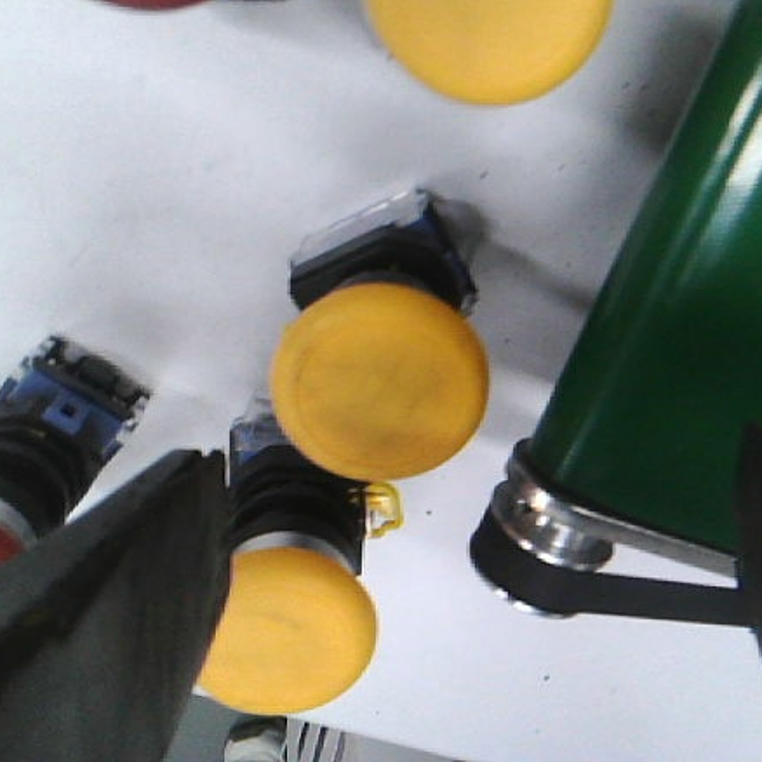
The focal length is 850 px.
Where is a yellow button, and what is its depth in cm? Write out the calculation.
Pixel: (493, 13)
Edge pixels: (369, 15), (608, 15)
Size in pixels = 608 - 369 = 239 px
True size ~ 3.6 cm
Depth = focal length * true size / size in pixels = 850 * 3.6 / 239 = 12.8 cm
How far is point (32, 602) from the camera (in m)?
0.071
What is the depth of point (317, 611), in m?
0.162
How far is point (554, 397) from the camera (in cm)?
17.0
